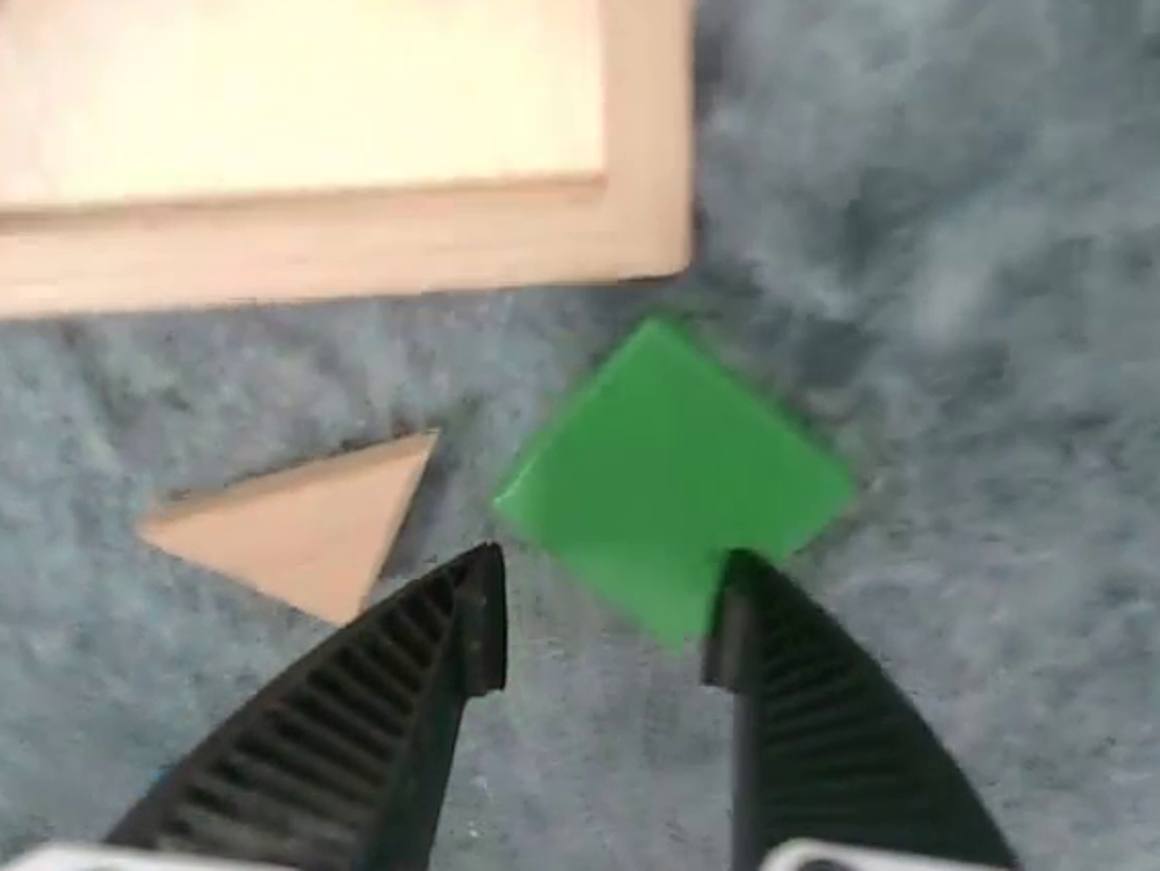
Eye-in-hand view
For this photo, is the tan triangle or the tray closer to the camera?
the tray

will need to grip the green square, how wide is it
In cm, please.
around 3.1 centimetres

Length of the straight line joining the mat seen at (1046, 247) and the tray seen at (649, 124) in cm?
around 5.4 centimetres

